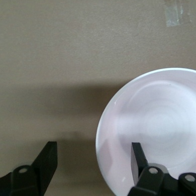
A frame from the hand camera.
fingertip plane to the bowl at (174, 125) (m): 0.028
the bowl at (174, 125) in-plane end effector correction (m): 0.078 right / 0.012 up
